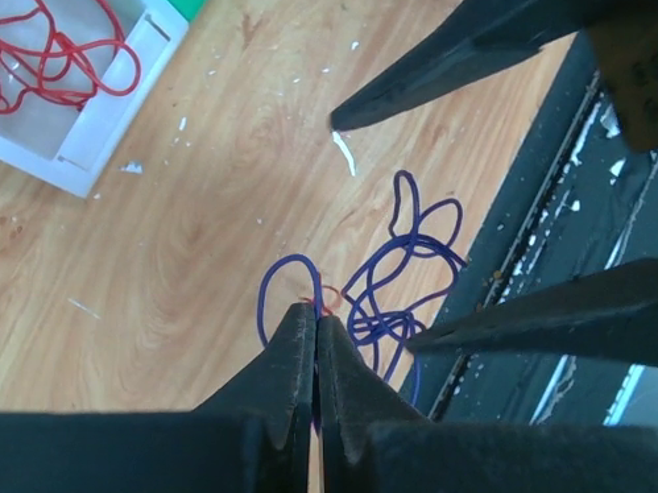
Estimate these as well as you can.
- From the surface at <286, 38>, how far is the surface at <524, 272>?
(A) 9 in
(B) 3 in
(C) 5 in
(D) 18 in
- A
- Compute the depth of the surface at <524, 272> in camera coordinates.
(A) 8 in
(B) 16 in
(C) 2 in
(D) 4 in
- B
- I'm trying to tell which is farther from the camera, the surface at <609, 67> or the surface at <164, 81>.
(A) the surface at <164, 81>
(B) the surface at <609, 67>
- A
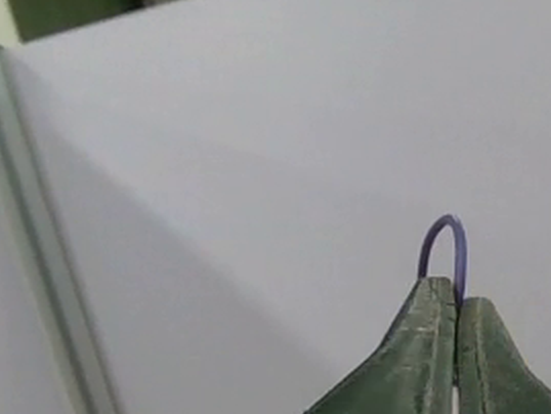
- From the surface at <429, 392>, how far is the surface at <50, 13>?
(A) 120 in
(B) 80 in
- A
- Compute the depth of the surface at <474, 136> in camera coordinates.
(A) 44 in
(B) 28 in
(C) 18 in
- B
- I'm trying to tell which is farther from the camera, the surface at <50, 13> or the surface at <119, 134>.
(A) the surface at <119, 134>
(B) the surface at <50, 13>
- B
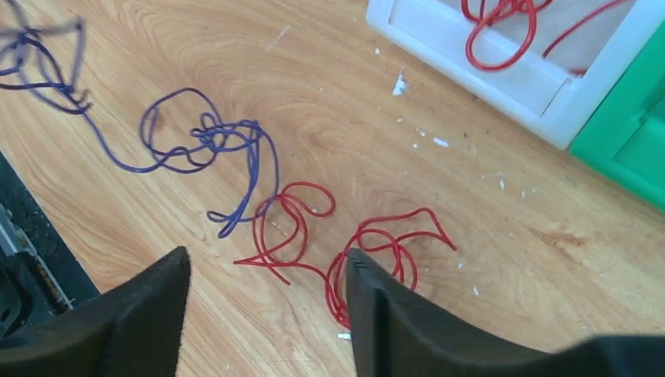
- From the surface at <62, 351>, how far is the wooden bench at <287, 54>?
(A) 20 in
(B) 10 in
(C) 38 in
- B
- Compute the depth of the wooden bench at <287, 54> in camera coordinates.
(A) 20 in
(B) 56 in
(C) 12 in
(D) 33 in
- C
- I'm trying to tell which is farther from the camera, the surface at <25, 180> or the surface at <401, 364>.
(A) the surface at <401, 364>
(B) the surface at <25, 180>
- B
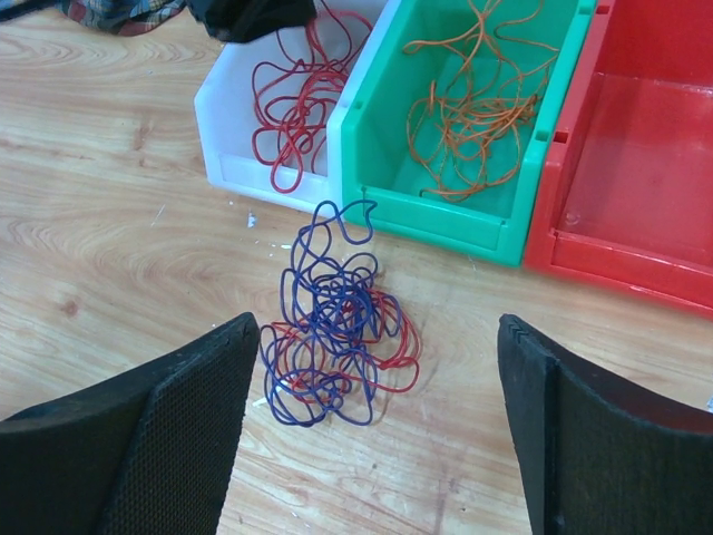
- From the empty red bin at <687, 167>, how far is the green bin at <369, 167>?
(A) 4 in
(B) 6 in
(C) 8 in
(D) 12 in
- C
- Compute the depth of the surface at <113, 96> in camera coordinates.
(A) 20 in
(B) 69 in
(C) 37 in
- A
